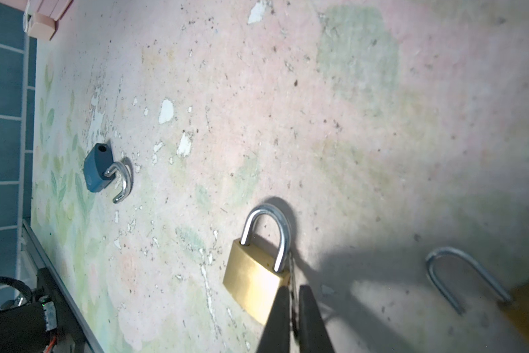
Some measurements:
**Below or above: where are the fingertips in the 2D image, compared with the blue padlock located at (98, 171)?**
below

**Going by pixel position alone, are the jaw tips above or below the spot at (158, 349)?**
above

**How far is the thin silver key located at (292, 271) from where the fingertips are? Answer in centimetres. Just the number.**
1.6

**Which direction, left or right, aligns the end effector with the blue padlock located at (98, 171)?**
left

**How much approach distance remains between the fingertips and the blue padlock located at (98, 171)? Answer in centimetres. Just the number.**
13.3

